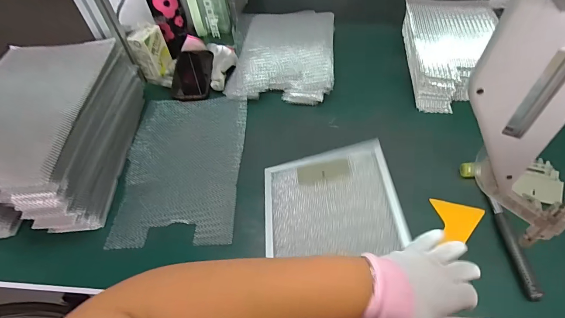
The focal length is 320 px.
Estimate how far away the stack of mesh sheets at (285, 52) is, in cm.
75.4
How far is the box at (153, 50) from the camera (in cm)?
71.6
